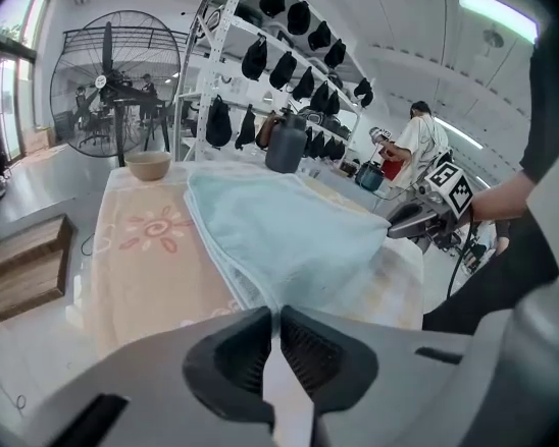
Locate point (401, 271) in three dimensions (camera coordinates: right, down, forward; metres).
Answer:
(0.267, 0.101, 0.280)

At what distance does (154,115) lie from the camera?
1638mm

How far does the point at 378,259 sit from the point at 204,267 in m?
0.325

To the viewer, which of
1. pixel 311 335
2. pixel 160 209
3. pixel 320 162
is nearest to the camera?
pixel 311 335

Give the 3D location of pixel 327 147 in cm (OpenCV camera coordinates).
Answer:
(54.8, -86.4, 161.8)

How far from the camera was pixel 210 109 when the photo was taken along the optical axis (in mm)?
652

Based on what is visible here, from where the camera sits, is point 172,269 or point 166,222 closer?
point 172,269

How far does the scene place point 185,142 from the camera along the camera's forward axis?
1061 mm

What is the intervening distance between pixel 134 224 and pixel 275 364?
0.857 feet

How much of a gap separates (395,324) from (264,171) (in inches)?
21.37

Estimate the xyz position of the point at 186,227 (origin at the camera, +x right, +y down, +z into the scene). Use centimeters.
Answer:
(-14.1, 0.5, 21.1)

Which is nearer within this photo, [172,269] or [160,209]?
[172,269]

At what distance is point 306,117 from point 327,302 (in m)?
1.997

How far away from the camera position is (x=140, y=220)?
0.620 feet

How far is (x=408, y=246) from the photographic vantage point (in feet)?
1.316

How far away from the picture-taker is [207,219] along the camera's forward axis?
0.681ft

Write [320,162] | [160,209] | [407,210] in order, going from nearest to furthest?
1. [160,209]
2. [407,210]
3. [320,162]

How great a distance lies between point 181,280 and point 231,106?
3.276ft

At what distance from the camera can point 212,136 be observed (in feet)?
2.469

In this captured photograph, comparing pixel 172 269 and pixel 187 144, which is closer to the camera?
pixel 172 269

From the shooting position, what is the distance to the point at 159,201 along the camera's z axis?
242 mm

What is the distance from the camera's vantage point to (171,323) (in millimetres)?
106

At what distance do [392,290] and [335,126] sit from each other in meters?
2.083
